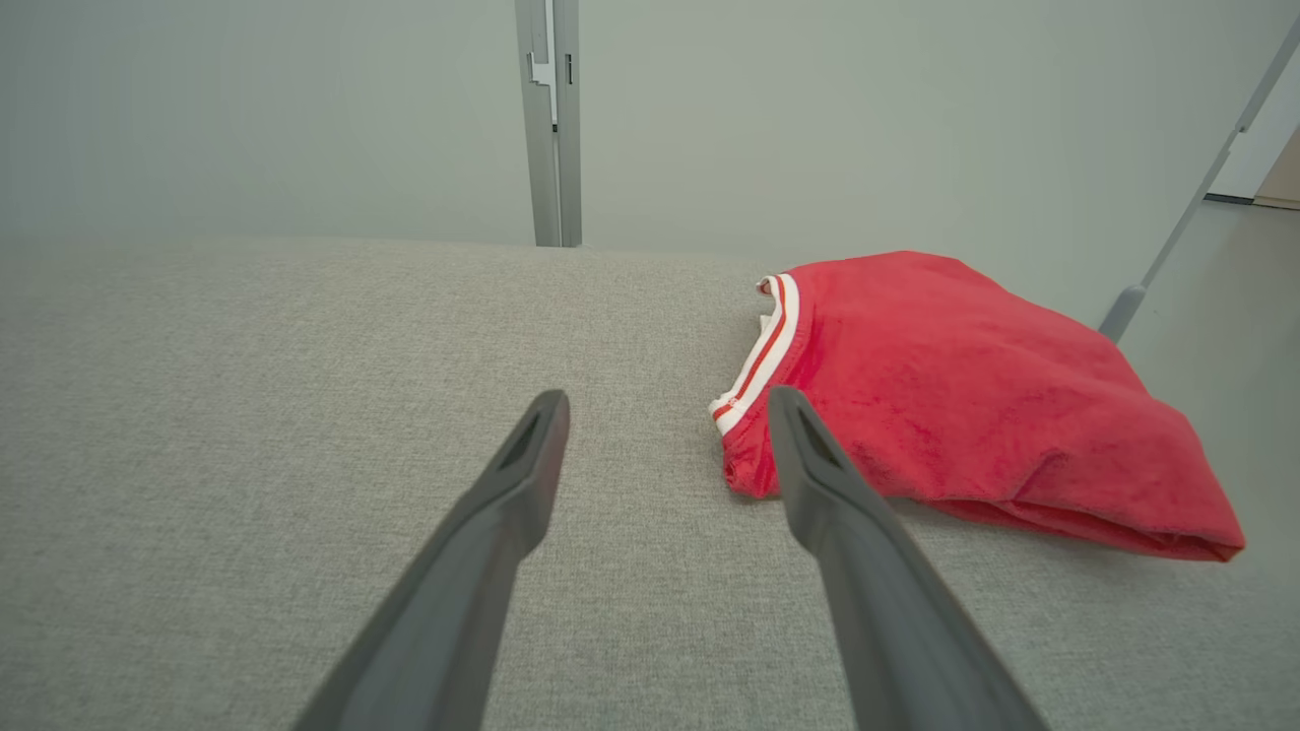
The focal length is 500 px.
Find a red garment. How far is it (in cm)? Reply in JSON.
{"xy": [986, 407], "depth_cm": 22.2}
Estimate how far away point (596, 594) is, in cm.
19.2
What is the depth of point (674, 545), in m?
0.209
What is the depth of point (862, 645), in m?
0.064
